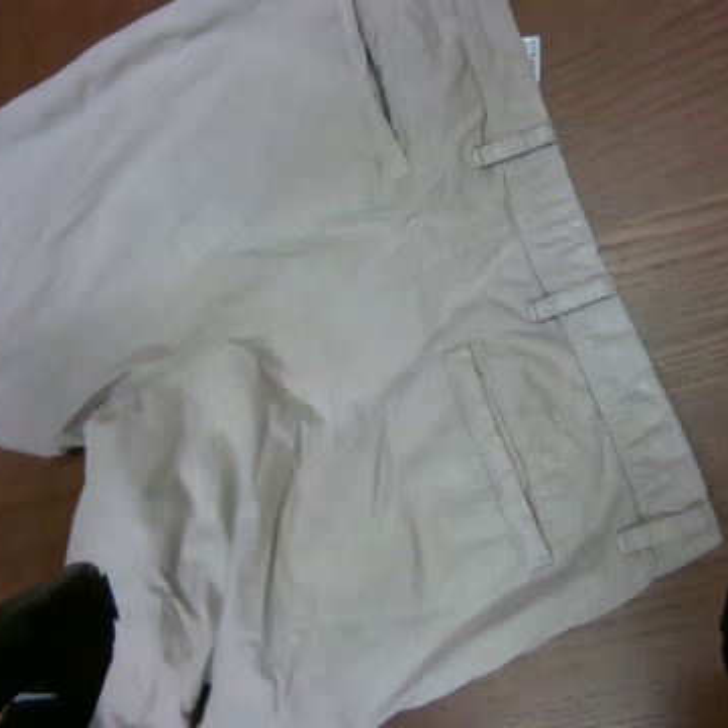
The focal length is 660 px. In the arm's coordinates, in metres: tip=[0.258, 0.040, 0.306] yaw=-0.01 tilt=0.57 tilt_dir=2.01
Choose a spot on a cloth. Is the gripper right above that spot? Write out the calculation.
Cloth: pixel (271, 292)
Going straight down, the gripper lands at: (560, 457)
Offset right in the image ≈ -0.199 m
Offset up in the image ≈ 0.112 m
Image right, in the arm's axes = (cos(yaw), sin(yaw)) = (cos(-0.01), sin(-0.01)) = (1.000, -0.010)
Image up, in the arm's axes = (-sin(yaw), cos(yaw)) = (0.010, 1.000)
Move = offset right · image right + offset up · image up = -0.199 · (1.000, -0.010) + 0.112 · (0.010, 1.000) = (-0.198, 0.114) m
New position = tip + move = (0.258, 0.040) + (-0.198, 0.114) = (0.060, 0.154) m
Length of the move = √((-0.198)² + 0.114²) = 0.228 m
Lined up (within 0.02 m)? 0.228 ≥ 0.02, so no
